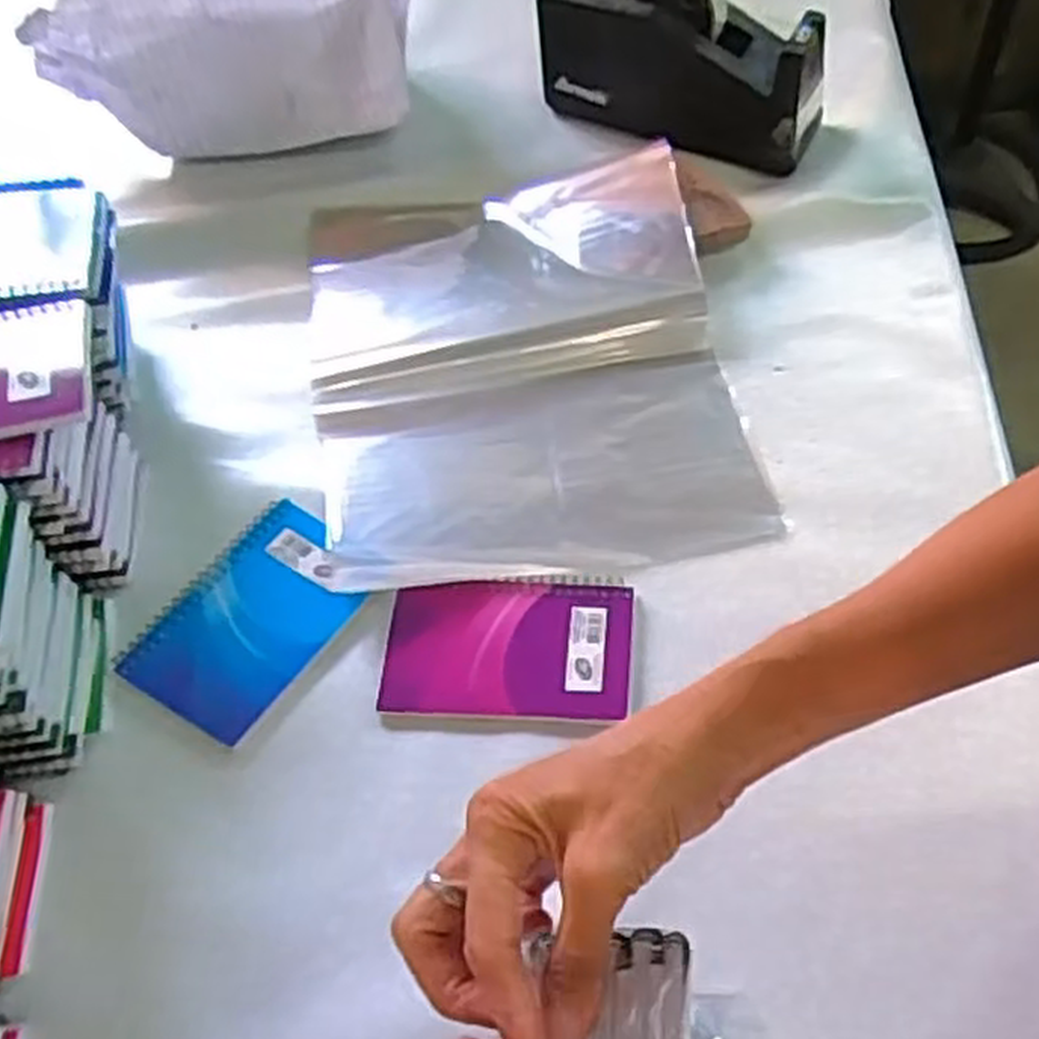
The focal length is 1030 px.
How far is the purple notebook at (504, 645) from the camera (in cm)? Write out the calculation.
Edges: (384, 650), (634, 655)
Physical span ≈ 13.5 cm
Span in pixels = √((634 − 384)² + (655 − 650)²) = 250 px
Depth = focal length × physical span ÷ span in pixels = 1030 × 13.5 ÷ 250 = 55.6 cm
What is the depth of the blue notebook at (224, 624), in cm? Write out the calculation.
Edges: (323, 522), (148, 698)
Physical span ≈ 13.5 cm
Span in pixels = √((323 − 148)² + (698 − 522)²) = 248 px
Depth = focal length × physical span ÷ span in pixels = 1030 × 13.5 ÷ 248 = 56.1 cm
